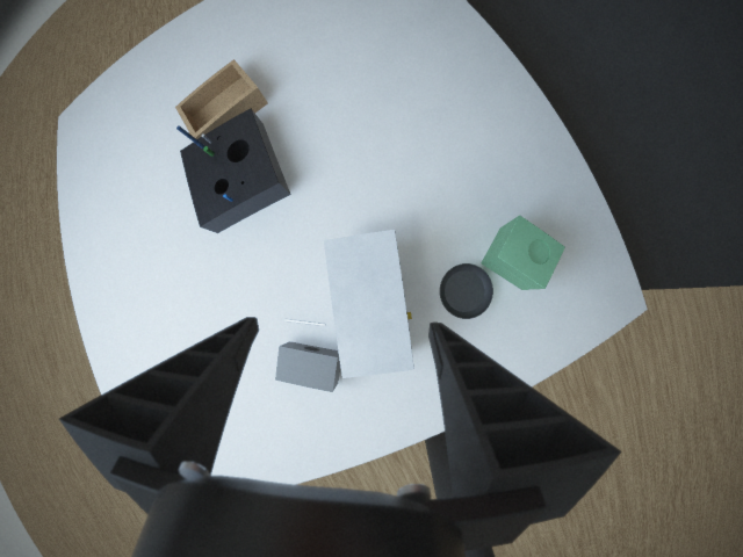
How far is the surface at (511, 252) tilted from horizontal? Roughly 0 degrees
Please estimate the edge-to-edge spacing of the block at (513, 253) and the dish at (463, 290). Roughly 0.8 centimeters
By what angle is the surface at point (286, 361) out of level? Roughly 0 degrees
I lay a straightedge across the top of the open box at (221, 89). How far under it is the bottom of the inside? Roughly 4.1 centimeters
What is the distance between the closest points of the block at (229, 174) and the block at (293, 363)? Roughly 19.6 centimeters
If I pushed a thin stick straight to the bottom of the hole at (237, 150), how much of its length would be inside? Roughly 3.2 centimeters
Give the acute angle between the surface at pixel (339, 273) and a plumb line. Roughly 90 degrees
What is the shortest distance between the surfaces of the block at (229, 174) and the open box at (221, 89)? Roughly 0.7 centimeters
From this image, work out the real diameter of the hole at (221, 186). Roughly 2.4 centimeters
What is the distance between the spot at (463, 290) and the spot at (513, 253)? Roughly 10.0 centimeters
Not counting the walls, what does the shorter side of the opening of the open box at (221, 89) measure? Roughly 7.7 centimeters
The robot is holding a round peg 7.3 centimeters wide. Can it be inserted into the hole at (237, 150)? No
